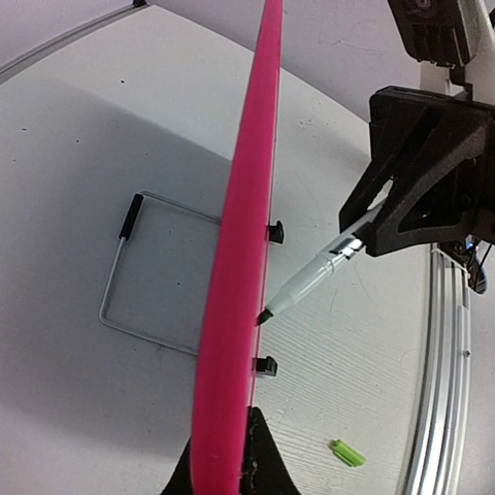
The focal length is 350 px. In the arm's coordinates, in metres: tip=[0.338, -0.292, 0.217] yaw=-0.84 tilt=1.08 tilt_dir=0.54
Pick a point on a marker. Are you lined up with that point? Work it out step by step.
Marker: at (309, 284)
Spot straight below the gripper: (147, 437)
Error right in the picture ≈ 0.026 m
Error up in the picture ≈ 0.047 m
Picture right, in the arm's axes = (cos(yaw), sin(yaw)) = (cos(-0.84), sin(-0.84)) = (0.667, -0.745)
Picture up, in the arm's axes = (-sin(yaw), cos(yaw)) = (0.745, 0.667)
Move = error right × picture right + error up × picture up = 0.026 × (0.667, -0.745) + 0.047 × (0.745, 0.667) = (0.052, 0.012) m
Target = tip + move = (0.338, -0.292) + (0.052, 0.012) = (0.390, -0.280) m
Distance to move = √(0.052² + 0.012²) = 0.053 m
Lined up (within 0.02 m)? 0.053 ≥ 0.02, so no
